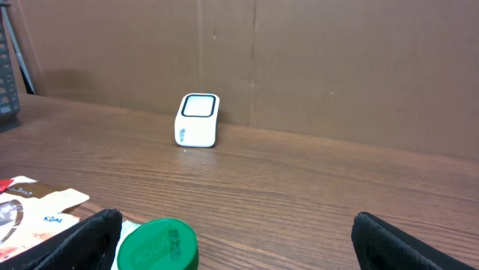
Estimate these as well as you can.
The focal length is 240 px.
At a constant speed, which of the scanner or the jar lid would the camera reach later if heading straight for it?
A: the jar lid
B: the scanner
B
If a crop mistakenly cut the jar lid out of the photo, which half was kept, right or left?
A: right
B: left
A
